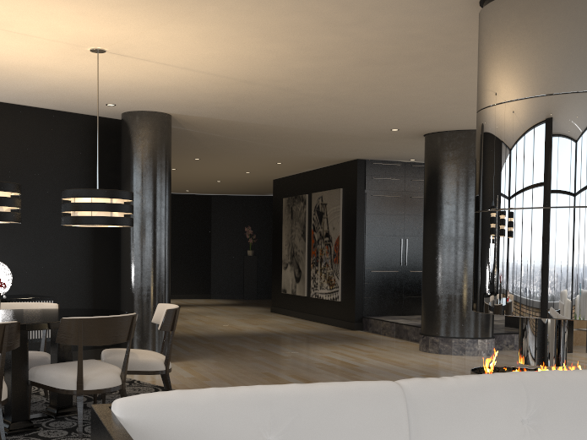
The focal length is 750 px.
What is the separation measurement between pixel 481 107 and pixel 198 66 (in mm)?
2574

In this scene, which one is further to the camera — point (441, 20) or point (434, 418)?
point (441, 20)

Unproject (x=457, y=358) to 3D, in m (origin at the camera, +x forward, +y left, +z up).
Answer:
(8.86, -1.94, -1.65)

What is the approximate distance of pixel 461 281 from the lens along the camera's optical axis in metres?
9.16

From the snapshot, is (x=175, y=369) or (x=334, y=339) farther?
(x=334, y=339)

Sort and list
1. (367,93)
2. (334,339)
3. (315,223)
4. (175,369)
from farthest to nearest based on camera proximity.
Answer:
(315,223) > (334,339) > (175,369) > (367,93)

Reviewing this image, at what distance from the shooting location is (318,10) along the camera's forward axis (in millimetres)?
4774

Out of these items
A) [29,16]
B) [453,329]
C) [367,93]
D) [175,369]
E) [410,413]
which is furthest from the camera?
[453,329]

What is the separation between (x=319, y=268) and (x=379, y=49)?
775 cm

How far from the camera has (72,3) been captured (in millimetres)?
4613

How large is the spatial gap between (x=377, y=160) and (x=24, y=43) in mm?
7455

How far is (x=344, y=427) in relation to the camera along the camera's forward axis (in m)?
2.34

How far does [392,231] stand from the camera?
1218cm

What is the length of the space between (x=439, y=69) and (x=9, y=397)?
417 cm

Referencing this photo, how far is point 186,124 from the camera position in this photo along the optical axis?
8.89 metres

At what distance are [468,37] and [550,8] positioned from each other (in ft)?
4.19

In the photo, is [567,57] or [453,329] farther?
[453,329]

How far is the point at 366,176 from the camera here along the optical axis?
1204 centimetres

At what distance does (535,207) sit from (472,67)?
7.95ft

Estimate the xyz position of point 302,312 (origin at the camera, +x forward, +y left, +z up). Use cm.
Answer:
(1383, -17, -172)

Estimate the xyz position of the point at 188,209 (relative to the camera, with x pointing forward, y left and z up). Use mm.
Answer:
(19338, 2722, 281)

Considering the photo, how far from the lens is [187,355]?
865 cm

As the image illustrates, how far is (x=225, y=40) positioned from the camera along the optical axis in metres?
5.43
